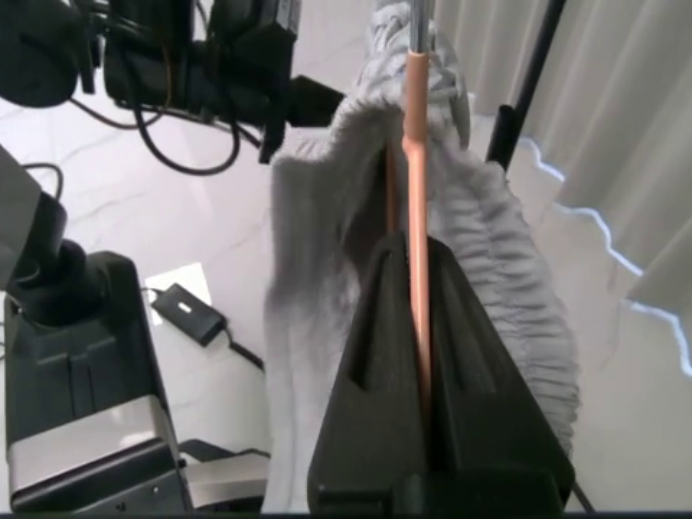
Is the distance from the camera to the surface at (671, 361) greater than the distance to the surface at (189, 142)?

No.

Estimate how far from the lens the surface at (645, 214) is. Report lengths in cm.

126

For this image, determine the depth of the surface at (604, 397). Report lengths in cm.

117

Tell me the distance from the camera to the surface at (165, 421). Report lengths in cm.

49

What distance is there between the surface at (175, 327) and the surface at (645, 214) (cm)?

135

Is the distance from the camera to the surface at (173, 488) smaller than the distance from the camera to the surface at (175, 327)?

Yes.

